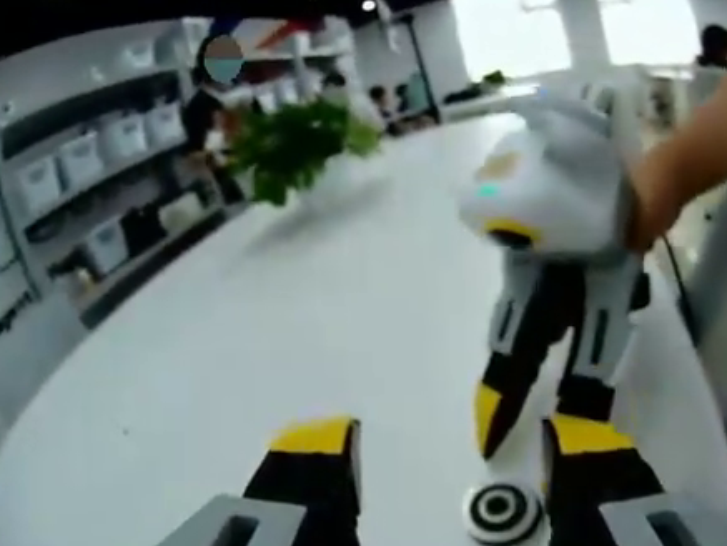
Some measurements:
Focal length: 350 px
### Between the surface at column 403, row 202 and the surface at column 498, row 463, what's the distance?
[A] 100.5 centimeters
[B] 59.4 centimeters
B

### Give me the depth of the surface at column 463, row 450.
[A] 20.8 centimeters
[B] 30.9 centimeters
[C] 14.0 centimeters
A

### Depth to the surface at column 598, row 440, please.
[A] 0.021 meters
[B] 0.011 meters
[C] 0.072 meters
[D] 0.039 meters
C

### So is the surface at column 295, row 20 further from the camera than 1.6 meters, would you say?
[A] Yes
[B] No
A

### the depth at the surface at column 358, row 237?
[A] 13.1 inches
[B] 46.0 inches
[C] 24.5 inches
C

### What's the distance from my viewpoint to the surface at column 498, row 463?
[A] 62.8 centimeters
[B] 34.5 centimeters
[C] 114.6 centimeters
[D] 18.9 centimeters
D

